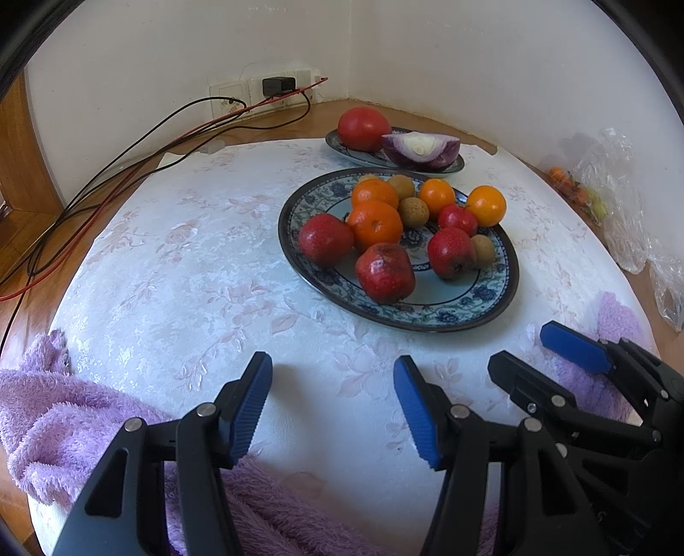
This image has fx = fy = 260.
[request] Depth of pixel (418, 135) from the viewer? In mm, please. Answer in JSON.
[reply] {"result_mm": 217}
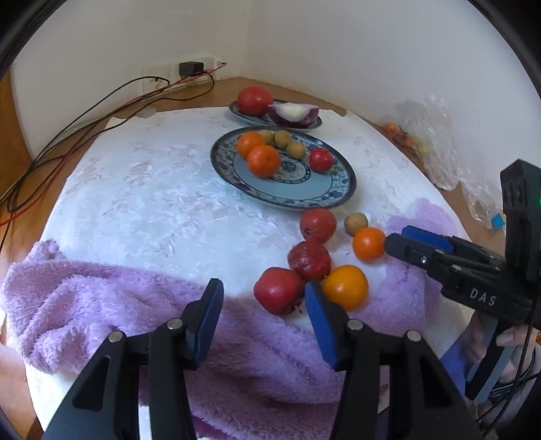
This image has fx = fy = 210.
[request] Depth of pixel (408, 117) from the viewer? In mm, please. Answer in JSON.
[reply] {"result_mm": 398}
